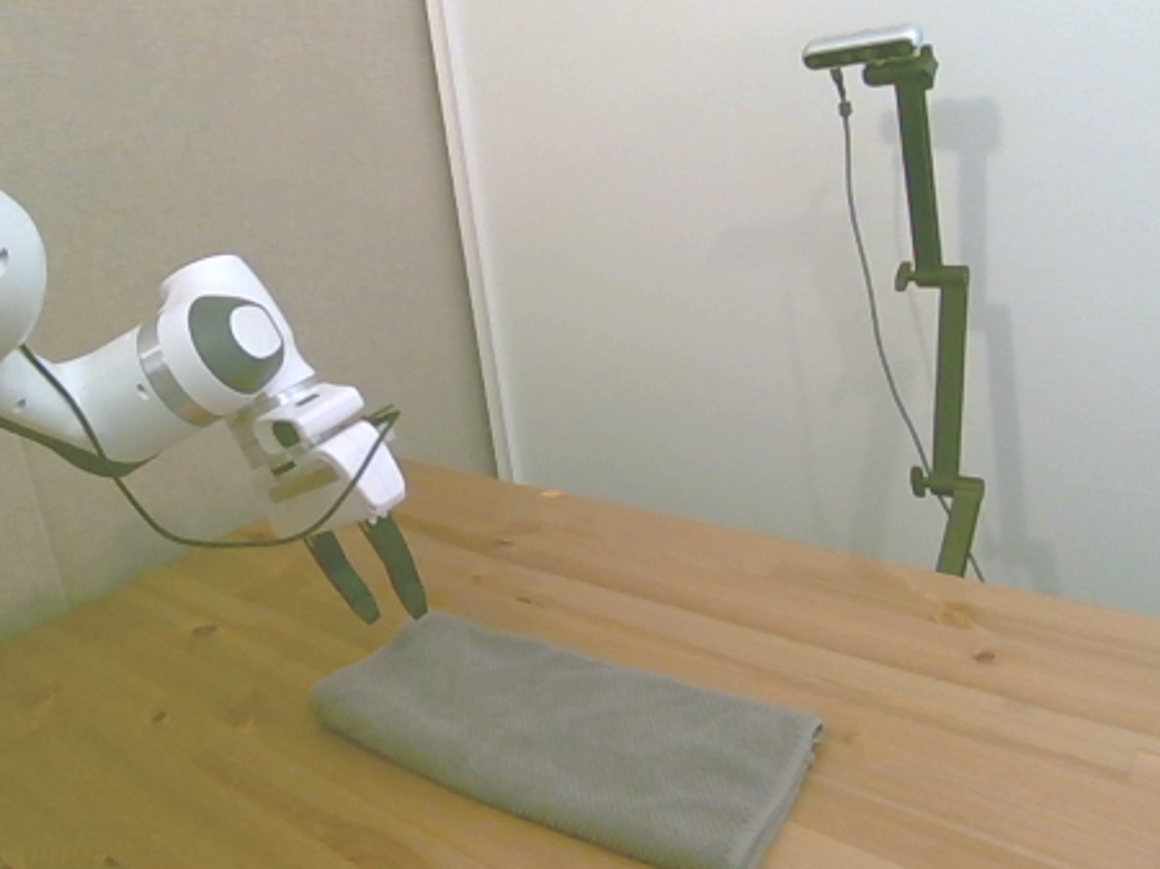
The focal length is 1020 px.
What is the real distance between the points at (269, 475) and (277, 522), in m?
0.057
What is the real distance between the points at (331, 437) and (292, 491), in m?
0.112
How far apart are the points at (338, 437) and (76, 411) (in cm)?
19.9
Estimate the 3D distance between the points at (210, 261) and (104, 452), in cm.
18.1
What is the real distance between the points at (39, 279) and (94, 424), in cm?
20.8
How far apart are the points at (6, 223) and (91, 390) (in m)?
0.229
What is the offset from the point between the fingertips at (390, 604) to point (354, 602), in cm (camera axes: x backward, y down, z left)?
-2.2, 0.3, 3.7
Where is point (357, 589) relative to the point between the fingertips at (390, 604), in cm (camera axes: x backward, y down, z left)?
-2.8, -0.7, 3.5
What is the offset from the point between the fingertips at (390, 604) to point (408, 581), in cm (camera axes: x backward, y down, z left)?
4.0, -3.0, -2.1
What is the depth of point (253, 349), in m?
0.803
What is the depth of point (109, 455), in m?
0.800
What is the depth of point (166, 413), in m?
0.786
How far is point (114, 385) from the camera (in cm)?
78.2
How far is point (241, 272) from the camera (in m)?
0.888
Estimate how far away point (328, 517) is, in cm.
89.1
